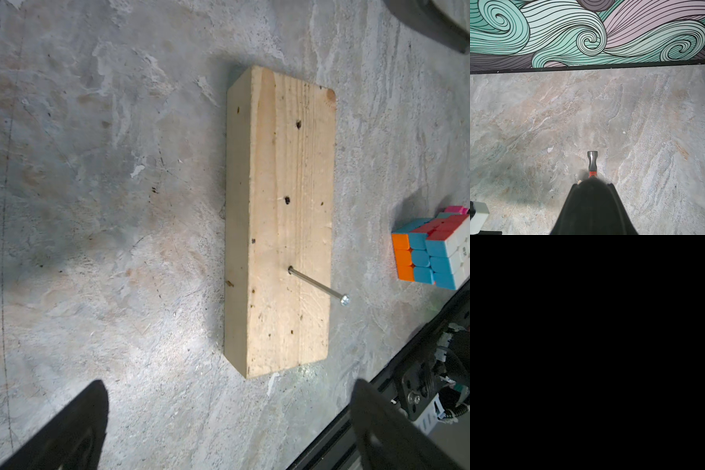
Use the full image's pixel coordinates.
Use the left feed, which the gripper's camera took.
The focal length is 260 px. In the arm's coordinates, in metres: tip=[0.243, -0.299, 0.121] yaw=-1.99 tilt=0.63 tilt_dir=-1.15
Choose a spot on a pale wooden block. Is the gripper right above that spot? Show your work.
Pale wooden block: pixel (280, 220)
Where the gripper would land: (163, 310)
Error right in the picture ~ 0.075 m
Error up in the picture ~ 0.062 m
Picture right, in the arm's axes = (cos(yaw), sin(yaw)) = (cos(-1.99), sin(-1.99)) = (-0.407, -0.913)
Picture up, in the arm's axes = (-sin(yaw), cos(yaw)) = (0.913, -0.407)
Move = error right * picture right + error up * picture up = 0.075 * (-0.407, -0.913) + 0.062 * (0.913, -0.407) = (0.026, -0.094) m
Target = tip + move = (0.243, -0.299) + (0.026, -0.094) = (0.269, -0.393) m
Distance to move = sqrt(0.026**2 + (-0.094)**2) = 0.098 m
Lined up (within 0.02 m)? 0.098 >= 0.02, so no
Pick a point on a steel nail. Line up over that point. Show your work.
Steel nail: pixel (316, 284)
Where the gripper would land: (163, 310)
Error right in the picture ~ 0.085 m
Error up in the picture ~ 0.021 m
Picture right, in the arm's axes = (cos(yaw), sin(yaw)) = (cos(-1.99), sin(-1.99)) = (-0.407, -0.913)
Picture up, in the arm's axes = (-sin(yaw), cos(yaw)) = (0.913, -0.407)
Move = error right * picture right + error up * picture up = 0.085 * (-0.407, -0.913) + 0.021 * (0.913, -0.407) = (-0.015, -0.086) m
Target = tip + move = (0.243, -0.299) + (-0.015, -0.086) = (0.228, -0.385) m
Distance to move = sqrt((-0.015)**2 + (-0.086)**2) = 0.087 m
Already lined up (within 0.02 m)? 0.087 >= 0.02, so no
